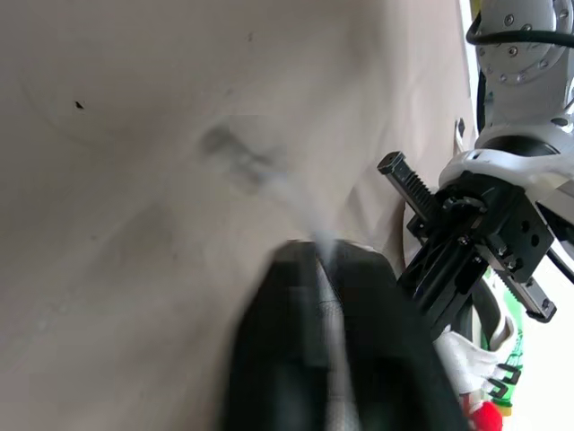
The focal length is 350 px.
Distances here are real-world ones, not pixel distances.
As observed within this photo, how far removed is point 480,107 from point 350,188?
0.366 ft

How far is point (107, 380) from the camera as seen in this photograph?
0.109m

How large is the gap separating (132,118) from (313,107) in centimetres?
10.1

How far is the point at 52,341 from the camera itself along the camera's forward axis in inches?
3.81

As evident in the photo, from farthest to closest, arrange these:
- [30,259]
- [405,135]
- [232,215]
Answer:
[405,135], [232,215], [30,259]

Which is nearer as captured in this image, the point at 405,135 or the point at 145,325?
the point at 145,325

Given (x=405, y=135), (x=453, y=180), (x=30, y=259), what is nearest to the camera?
(x=30, y=259)

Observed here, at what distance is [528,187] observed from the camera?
16.0 centimetres

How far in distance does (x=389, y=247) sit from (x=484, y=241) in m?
0.105

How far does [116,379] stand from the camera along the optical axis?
111 millimetres

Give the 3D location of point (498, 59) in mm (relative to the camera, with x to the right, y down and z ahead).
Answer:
(122, -91, 204)

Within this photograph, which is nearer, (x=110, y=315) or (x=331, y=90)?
(x=110, y=315)

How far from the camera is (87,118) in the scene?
9.9 centimetres

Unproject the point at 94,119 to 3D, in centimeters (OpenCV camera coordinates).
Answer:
(-5.6, -2.8, 10.0)

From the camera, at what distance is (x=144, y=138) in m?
0.112

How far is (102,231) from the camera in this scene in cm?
10.4

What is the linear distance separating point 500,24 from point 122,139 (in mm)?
209

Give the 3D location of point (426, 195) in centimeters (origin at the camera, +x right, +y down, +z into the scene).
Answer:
(7.4, -1.1, 18.9)

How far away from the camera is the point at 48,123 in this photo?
0.299ft

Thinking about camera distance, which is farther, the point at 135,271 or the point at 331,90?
the point at 331,90

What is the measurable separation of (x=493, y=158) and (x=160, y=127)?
15.8 centimetres

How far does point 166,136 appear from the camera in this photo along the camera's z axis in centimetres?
11.7

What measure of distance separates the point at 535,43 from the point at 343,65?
0.330ft
